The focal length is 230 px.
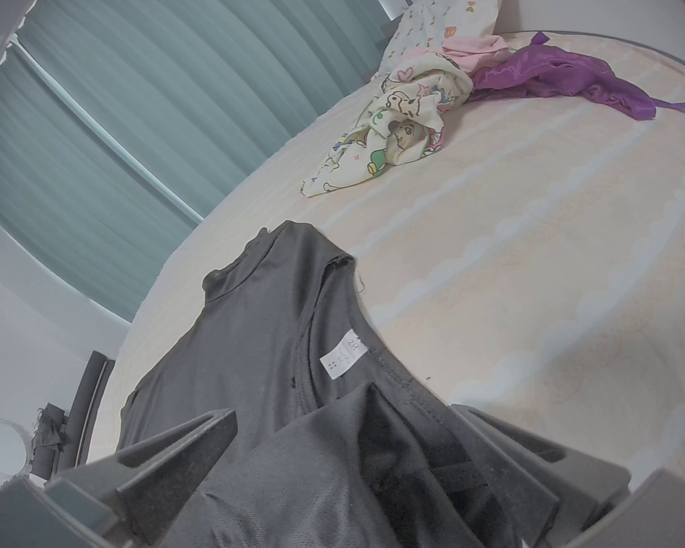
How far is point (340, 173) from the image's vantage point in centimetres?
30.6

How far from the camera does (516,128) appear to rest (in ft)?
0.658

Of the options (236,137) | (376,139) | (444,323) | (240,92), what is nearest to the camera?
(444,323)

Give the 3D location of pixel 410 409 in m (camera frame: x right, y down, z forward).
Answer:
(0.036, 0.071, 0.107)

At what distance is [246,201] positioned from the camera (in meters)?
0.699

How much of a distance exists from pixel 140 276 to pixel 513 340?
2394 mm

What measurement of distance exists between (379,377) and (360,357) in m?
0.020

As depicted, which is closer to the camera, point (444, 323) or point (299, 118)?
point (444, 323)

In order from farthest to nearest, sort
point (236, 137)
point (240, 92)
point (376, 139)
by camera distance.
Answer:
point (236, 137) → point (240, 92) → point (376, 139)

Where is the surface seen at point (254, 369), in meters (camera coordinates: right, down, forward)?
(-0.081, 0.086, 0.191)

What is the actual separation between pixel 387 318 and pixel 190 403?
0.248 m

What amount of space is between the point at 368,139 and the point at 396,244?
16.1 centimetres

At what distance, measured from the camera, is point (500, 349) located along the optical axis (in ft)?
0.340

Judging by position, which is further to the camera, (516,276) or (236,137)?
(236,137)

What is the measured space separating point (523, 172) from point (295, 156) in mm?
673

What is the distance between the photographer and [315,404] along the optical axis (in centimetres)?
13.5

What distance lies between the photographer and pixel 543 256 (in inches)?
4.59

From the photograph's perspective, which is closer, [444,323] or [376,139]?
[444,323]

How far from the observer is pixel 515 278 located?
12.1cm

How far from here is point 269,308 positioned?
0.231 m

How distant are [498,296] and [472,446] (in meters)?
0.088

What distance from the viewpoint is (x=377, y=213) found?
0.779ft

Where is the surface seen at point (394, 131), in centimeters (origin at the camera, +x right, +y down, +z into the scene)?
(6.2, -16.9, 24.9)
